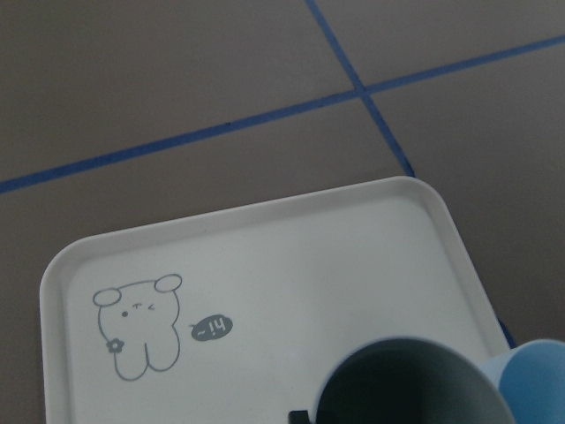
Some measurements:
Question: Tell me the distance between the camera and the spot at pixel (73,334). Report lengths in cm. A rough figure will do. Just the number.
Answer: 27

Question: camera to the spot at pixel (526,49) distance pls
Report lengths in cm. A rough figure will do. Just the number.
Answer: 46

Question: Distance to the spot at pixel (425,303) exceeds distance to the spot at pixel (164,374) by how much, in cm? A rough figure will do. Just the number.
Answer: 5

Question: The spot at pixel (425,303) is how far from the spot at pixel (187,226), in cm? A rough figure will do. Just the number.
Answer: 19

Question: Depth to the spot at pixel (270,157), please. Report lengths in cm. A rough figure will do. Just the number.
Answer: 35

